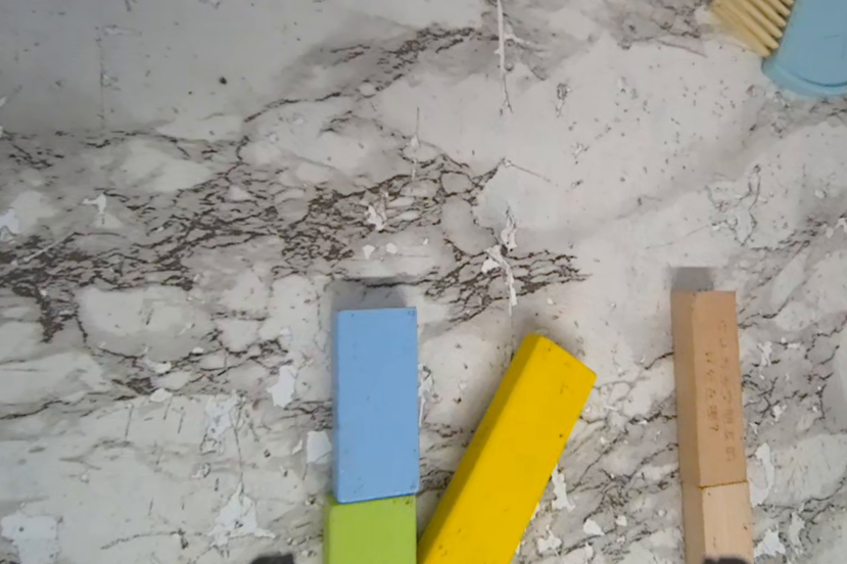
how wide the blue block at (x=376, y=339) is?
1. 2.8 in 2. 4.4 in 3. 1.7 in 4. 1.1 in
4. 1.1 in
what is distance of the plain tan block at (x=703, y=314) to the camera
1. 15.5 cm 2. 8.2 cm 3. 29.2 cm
3. 29.2 cm
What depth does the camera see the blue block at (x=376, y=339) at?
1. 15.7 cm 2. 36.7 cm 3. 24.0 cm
3. 24.0 cm
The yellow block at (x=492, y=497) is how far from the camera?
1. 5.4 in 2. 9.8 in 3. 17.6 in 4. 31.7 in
2. 9.8 in
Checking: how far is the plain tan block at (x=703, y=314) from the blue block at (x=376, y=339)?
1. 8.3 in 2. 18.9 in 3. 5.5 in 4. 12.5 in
3. 5.5 in
